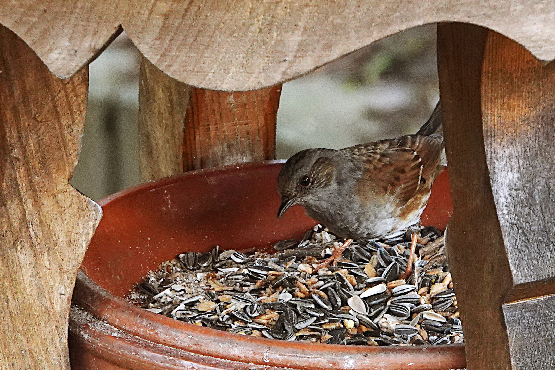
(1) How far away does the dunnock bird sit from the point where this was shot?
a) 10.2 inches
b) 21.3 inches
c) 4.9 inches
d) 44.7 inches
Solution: b
